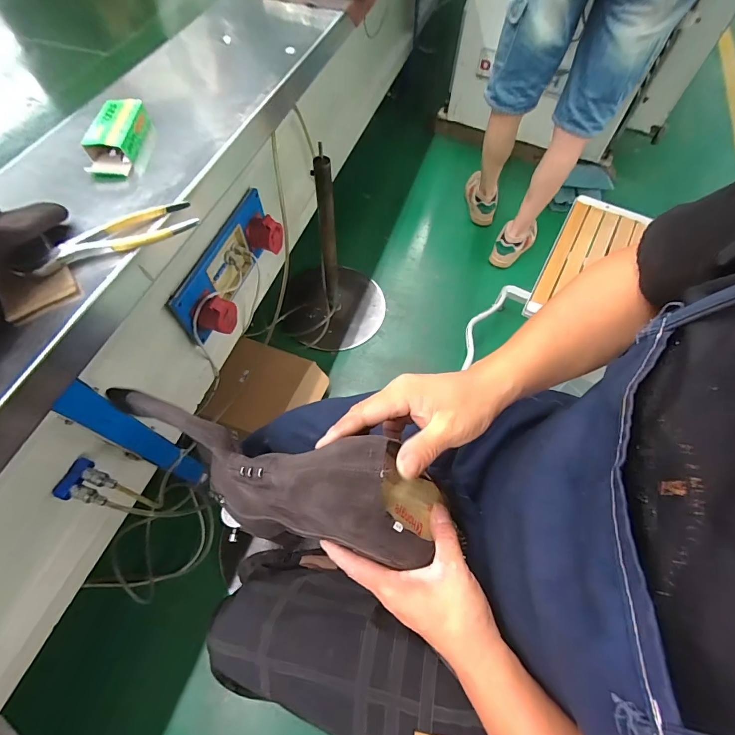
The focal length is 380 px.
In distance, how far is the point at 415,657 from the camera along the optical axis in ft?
1.27

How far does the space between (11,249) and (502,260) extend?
1.29 m

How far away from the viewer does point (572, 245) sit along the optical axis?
824 mm

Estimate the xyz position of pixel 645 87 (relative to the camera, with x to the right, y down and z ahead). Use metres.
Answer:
(0.888, -0.892, 1.219)

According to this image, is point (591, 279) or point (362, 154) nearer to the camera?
point (591, 279)

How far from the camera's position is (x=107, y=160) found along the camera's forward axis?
1.677 ft

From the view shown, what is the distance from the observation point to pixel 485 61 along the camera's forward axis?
1.42 m

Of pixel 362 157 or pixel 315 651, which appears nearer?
pixel 315 651

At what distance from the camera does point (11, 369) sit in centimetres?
36.9

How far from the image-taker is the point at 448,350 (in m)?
1.25

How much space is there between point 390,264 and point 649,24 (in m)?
0.83

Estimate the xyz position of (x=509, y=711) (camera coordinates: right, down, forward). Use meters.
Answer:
(0.104, 0.252, 0.280)

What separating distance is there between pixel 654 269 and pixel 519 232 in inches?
41.88

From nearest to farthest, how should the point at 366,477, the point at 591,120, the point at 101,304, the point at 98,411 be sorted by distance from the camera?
1. the point at 366,477
2. the point at 101,304
3. the point at 98,411
4. the point at 591,120

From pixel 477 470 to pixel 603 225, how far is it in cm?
71.7

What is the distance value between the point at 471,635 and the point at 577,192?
156.5 centimetres

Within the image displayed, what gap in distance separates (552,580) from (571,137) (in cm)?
118.7

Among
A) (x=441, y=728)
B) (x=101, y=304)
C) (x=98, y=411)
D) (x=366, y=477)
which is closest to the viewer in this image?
(x=366, y=477)

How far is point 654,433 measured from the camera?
0.23 meters

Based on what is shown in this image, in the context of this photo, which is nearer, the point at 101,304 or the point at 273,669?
the point at 273,669

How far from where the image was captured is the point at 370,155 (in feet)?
4.76

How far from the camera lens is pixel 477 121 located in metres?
1.65

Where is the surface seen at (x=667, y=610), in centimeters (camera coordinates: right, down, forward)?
(14.9, 12.0, 18.9)
